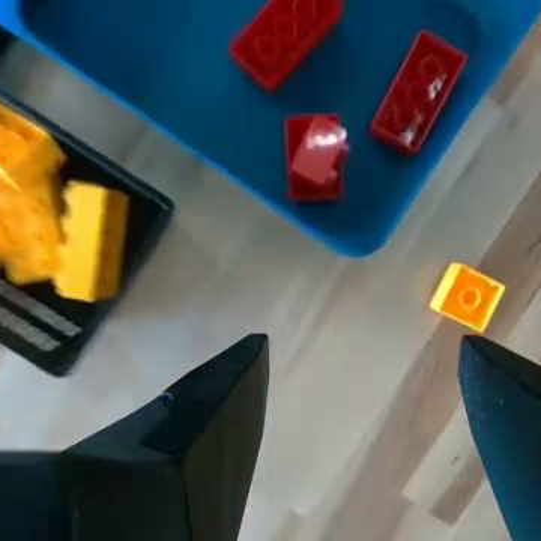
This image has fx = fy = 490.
(1) If I pad the canvas so the yellow-orange brick at (468, 295) ends up centred, which side needs no padding, right or left?
1) right
2) left
Solution: 2
(2) Does dragging the black bin at (69, 338) rightward take it away from the middle of the image?
1) yes
2) no
Solution: 2
